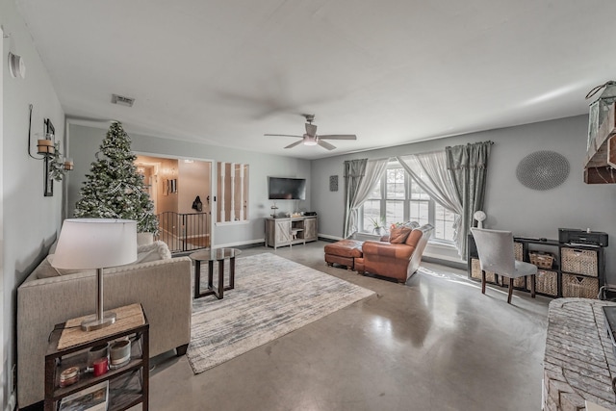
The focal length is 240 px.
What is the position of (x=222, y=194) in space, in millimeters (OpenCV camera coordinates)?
(-2033, -253, 5684)

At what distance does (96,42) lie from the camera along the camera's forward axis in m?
1.90

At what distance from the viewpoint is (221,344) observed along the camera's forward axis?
220 centimetres

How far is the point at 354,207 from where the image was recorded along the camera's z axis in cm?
620

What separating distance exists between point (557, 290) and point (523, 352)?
69.5 inches

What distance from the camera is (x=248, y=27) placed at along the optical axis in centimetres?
172

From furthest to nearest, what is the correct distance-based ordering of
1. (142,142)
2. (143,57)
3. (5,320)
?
(142,142) > (143,57) > (5,320)

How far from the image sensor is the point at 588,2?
4.75ft

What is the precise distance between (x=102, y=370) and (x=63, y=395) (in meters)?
0.16

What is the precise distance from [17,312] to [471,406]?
2.87 meters

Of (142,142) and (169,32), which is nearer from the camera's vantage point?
(169,32)

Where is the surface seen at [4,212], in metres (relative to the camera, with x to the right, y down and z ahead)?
(-1.64, 0.04, 1.29)

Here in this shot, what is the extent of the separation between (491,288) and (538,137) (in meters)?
2.41

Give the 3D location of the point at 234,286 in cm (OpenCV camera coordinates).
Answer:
(-107, 118, 347)

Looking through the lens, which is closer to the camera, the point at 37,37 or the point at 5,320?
the point at 5,320

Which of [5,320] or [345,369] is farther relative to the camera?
[345,369]

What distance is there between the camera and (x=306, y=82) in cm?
249

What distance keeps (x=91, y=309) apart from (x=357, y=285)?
10.1 feet

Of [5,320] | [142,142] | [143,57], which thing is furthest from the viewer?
[142,142]

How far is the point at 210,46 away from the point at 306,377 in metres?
2.72

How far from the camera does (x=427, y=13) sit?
156 centimetres

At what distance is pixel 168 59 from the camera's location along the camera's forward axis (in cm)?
212

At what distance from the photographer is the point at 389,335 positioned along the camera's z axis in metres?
2.36
